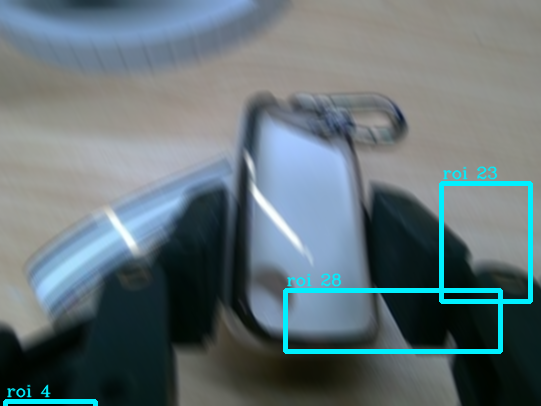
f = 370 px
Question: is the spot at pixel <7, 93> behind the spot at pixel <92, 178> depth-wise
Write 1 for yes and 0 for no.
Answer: 1

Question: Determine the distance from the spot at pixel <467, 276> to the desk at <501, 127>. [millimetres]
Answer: 103

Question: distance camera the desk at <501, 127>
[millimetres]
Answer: 146

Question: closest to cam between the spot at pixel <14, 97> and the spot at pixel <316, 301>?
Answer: spot at pixel <316, 301>

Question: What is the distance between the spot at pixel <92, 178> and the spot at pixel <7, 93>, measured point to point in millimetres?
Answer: 62

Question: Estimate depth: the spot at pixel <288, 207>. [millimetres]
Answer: 92

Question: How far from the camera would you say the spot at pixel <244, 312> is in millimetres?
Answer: 79

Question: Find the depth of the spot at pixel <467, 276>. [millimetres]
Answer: 71

